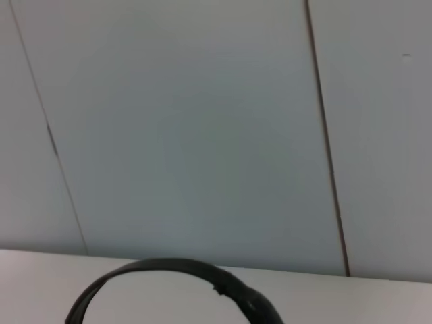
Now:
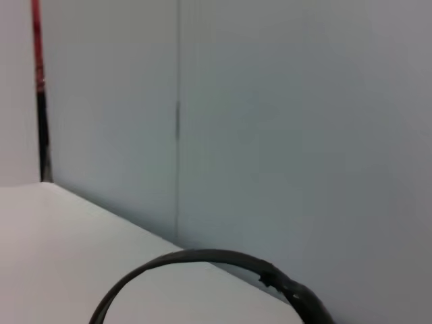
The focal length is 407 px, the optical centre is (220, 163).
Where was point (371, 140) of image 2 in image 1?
[216, 102]
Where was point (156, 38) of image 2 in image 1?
[6, 68]
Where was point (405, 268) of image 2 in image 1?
[274, 199]
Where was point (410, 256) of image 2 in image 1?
[274, 187]
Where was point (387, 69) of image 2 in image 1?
[207, 40]
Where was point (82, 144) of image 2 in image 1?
out of view
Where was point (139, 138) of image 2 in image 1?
[20, 169]
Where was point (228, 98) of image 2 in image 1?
[91, 103]
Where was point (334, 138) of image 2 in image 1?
[188, 110]
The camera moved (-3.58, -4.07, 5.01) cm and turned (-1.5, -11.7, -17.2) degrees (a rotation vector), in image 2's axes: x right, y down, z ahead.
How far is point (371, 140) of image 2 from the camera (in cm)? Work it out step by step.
Match in image 1: (216, 102)
Lens distortion: small
Without the rotation = (216, 102) rotated by (1.5, 11.7, 17.2) degrees = (320, 104)
Parallax in x = 320 - 371 = -51 px
Pixels from centre = 320 - 220 = 100 px
Depth = (focal length · move right - pixels from centre · move ahead) / parallax = (407 · (-3.58) - 100 · 5.01) / (-51) = (-1457.06 - 501) / (-51) = -1958.06 / (-51) = 38.4 cm
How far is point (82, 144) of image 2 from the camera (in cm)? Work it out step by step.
Match in image 1: out of view, so can't triangulate
Estimated depth ≈ 76.2 cm
